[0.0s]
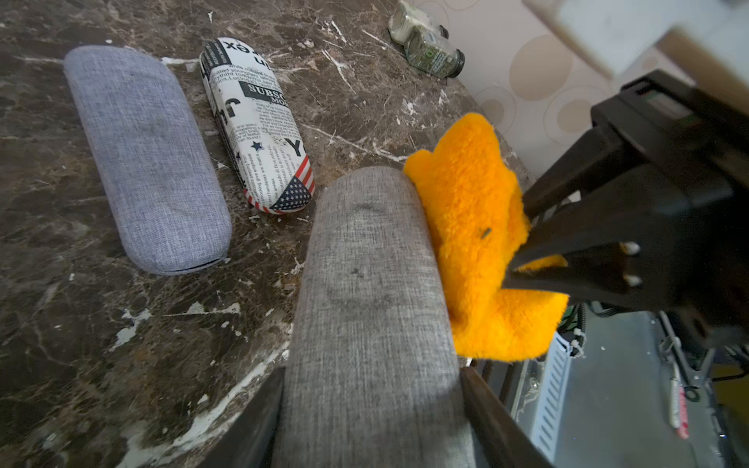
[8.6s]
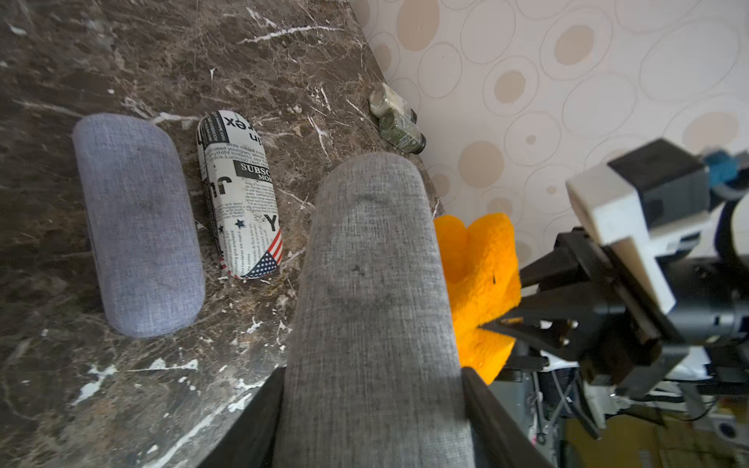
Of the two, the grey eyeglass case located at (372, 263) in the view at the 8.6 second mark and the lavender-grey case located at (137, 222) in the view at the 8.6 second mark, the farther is the lavender-grey case.
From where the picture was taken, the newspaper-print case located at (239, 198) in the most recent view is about 0.242 m away.
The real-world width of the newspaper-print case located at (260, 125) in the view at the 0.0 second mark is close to 0.063 m.
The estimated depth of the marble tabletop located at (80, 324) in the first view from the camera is 0.148 m.
